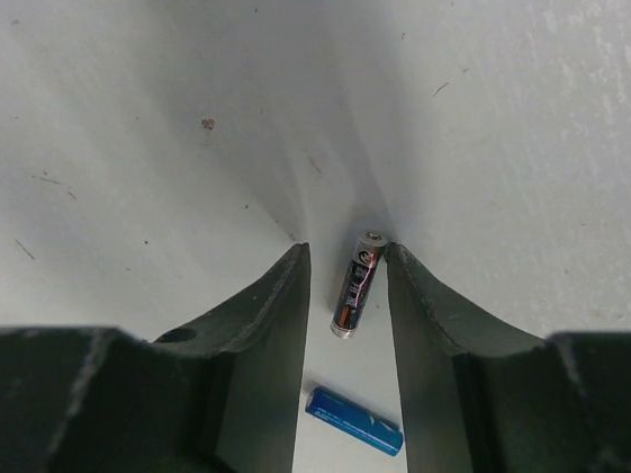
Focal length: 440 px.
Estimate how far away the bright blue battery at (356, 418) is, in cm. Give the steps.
Real size ≈ 1.2 cm
Endpoints: (349, 433), (362, 408)
Size in the image = √((362 − 349)² + (433 − 408)²) = 28 px
Distance = focal length × real size / size in the image = 440 × 1.2 / 28 = 18.9 cm
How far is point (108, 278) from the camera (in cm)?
17.8
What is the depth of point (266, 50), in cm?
12.9
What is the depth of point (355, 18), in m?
0.121
